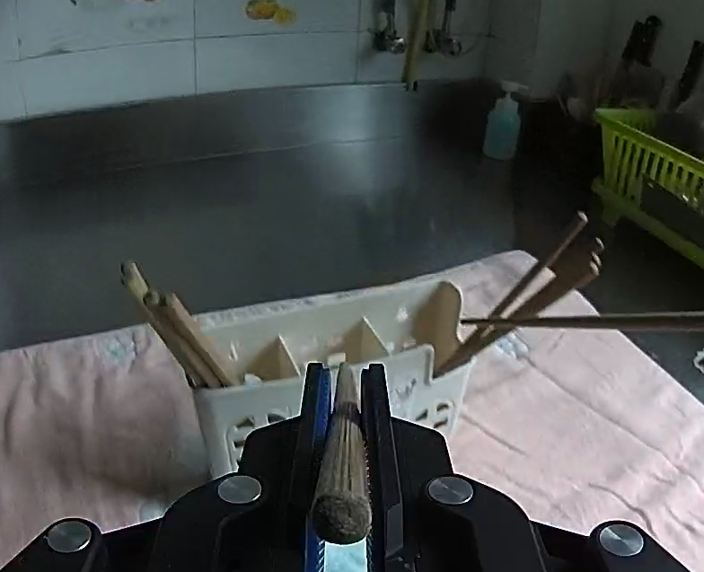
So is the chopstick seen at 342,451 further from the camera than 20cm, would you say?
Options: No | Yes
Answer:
No
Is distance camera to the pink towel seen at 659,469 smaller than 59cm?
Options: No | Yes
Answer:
Yes
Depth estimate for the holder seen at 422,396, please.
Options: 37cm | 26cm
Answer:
37cm
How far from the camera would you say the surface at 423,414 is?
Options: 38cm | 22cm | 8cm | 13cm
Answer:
38cm
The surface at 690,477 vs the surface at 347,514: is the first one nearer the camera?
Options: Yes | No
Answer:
No
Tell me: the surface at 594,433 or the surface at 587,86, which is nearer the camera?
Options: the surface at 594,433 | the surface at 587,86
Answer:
the surface at 594,433
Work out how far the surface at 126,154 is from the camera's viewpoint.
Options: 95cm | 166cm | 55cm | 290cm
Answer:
95cm
